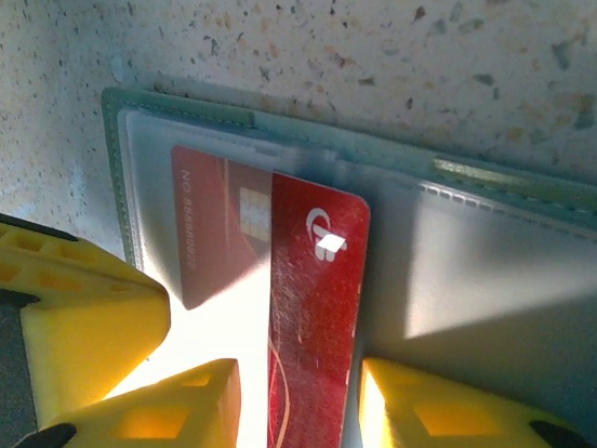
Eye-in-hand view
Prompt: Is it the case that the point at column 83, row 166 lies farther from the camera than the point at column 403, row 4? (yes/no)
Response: yes

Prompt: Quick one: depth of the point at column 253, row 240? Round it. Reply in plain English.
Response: The image puts the point at column 253, row 240 at a depth of 0.10m.

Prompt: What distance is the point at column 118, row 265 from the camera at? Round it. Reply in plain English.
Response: In camera coordinates, the point at column 118, row 265 has a depth of 0.12m.

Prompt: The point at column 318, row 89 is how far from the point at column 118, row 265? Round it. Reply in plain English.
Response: The direct distance between the point at column 118, row 265 and the point at column 318, row 89 works out to 0.08m.

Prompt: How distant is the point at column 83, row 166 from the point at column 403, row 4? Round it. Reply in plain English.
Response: The direct distance between the point at column 403, row 4 and the point at column 83, row 166 works out to 0.14m.

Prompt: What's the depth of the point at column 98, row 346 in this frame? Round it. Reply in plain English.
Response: The estimated depth of the point at column 98, row 346 from the camera is 0.10m.

